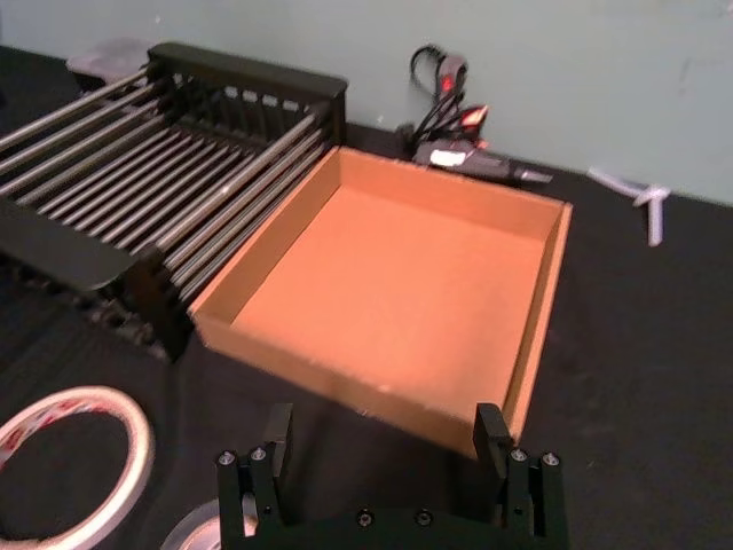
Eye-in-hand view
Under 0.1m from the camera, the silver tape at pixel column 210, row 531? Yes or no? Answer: no
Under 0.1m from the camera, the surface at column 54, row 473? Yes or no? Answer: no
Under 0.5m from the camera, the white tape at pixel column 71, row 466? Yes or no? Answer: yes
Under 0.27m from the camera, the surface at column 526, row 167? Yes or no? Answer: no
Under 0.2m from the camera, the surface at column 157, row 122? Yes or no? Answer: no
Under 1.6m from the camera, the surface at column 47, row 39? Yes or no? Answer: yes
